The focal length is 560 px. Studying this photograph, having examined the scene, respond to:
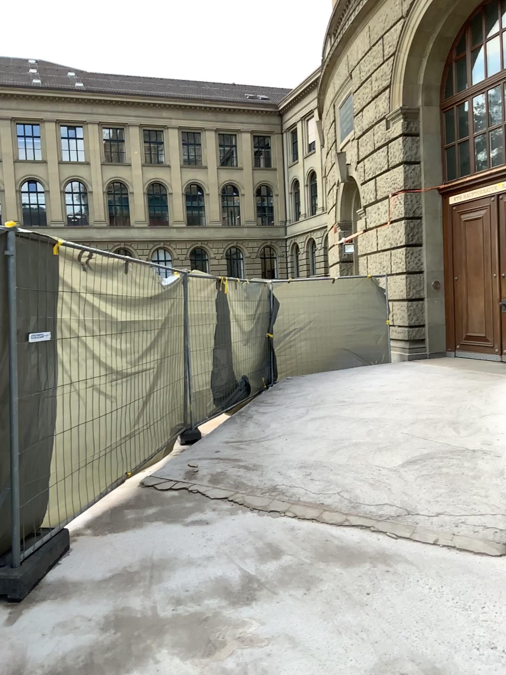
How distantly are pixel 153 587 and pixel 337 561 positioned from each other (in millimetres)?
1080

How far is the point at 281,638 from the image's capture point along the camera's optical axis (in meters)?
2.56

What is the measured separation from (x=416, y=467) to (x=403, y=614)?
7.24ft

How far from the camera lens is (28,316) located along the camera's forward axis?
3.17 metres

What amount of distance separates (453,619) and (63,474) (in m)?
2.46

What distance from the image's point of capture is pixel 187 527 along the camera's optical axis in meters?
3.88

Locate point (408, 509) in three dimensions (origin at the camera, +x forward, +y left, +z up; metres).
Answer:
(4.02, -1.10, -1.24)

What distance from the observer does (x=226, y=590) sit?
3.01 metres

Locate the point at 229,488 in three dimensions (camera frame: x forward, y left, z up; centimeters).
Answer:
(461, 20, -125)

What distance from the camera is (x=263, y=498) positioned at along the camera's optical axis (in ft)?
14.3

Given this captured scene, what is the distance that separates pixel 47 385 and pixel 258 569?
1639mm

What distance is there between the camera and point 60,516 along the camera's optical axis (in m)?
3.62

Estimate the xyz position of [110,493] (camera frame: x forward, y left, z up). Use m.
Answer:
(4.65, 1.19, -1.30)

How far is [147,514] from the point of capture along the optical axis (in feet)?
13.6

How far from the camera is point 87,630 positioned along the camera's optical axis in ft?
8.72

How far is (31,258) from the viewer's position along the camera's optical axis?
3.16m
